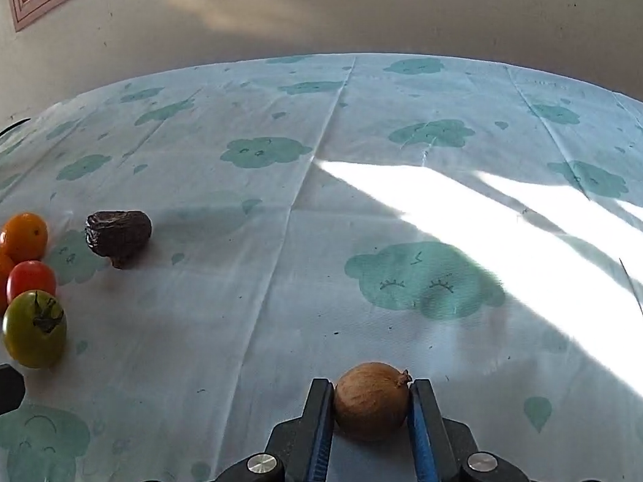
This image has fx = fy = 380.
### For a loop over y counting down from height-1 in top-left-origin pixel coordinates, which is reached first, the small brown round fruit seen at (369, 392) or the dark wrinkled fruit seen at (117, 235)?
the small brown round fruit

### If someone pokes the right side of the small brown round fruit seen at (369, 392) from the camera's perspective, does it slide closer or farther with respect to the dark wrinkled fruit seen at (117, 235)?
closer

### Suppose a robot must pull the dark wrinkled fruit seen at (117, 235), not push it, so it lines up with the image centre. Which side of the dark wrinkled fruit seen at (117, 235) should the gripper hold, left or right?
right

